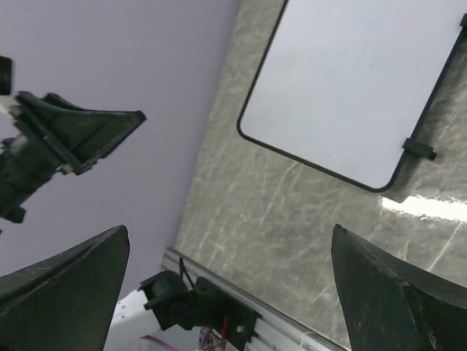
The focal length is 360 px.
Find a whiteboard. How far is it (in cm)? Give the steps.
Position in the image: (361, 50)
Endpoints: (279, 21), (436, 86)
Apparent size = sqrt((436 - 279)^2 + (86 - 21)^2) = 170 px
Actual size: about 20.3 cm
Distance = focal length * actual size / apparent size = 360 * 20.3 / 170 = 43.0 cm
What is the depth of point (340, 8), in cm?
41.5
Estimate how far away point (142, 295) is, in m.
0.575
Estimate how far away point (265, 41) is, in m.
0.767
